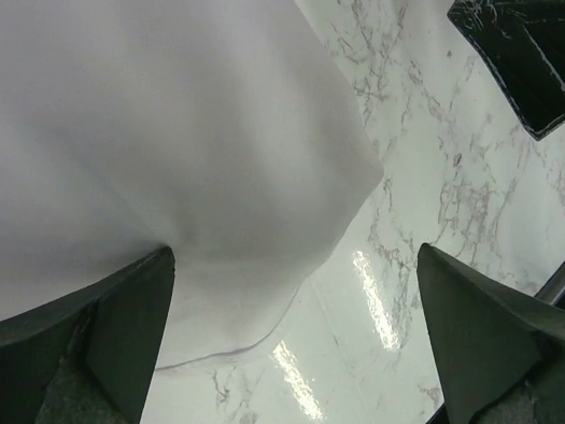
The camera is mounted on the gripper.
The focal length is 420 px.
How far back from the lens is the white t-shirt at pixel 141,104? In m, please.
about 0.185 metres
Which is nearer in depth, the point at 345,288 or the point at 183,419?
the point at 183,419
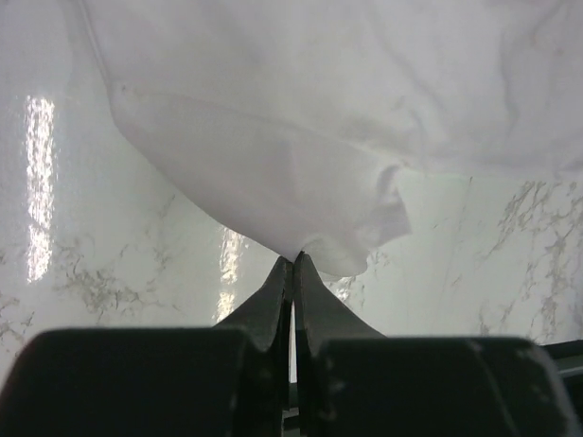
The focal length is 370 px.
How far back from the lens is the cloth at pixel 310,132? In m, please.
about 0.227 metres
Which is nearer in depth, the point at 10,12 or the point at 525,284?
the point at 10,12
